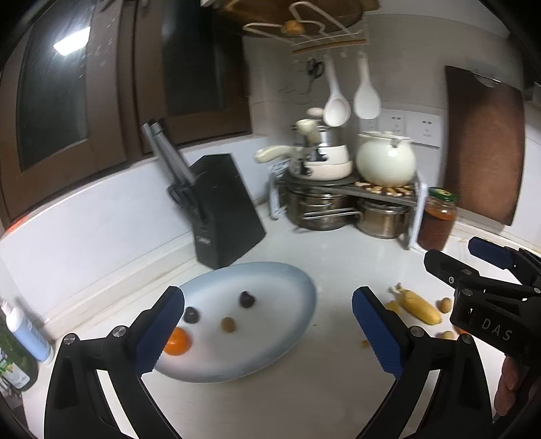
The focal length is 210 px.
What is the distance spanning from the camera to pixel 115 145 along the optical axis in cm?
30.5

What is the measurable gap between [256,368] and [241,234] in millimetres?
294

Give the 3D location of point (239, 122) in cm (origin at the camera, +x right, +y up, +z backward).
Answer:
(-8.6, 33.0, -57.5)

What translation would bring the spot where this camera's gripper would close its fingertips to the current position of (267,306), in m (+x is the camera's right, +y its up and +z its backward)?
(0.000, -0.095, -0.206)

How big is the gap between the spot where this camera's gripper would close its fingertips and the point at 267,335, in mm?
195

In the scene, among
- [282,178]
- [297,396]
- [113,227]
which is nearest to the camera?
[297,396]

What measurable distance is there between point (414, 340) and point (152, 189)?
1.503 feet

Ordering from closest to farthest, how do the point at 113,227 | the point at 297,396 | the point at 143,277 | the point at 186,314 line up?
the point at 297,396
the point at 186,314
the point at 113,227
the point at 143,277

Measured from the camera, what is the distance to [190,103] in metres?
0.445

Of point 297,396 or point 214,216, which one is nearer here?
point 297,396

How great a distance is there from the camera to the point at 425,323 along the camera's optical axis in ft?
0.794

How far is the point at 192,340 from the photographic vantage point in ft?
0.909

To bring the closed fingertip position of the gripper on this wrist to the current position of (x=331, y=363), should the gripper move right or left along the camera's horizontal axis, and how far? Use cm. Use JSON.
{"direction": "right", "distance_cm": 8.7}

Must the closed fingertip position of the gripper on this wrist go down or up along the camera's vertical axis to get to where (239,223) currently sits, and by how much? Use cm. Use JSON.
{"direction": "up", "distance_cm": 4.8}

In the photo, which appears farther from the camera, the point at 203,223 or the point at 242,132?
the point at 242,132

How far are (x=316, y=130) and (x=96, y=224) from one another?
0.487 meters

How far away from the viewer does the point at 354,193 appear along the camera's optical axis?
1.460ft

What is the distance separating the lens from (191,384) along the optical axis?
21.1 centimetres

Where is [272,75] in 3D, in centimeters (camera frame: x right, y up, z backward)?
(1.3, 47.2, -51.2)

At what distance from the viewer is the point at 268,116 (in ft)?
1.849

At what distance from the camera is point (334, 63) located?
401 mm

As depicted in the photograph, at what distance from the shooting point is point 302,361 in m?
0.239

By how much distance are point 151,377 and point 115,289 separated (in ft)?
0.739

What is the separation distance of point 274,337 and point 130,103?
1.792 ft

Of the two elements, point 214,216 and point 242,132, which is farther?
point 242,132

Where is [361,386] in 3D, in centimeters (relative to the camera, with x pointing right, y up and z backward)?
(12.0, -20.0, -18.8)

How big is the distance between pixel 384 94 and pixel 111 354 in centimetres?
69.3
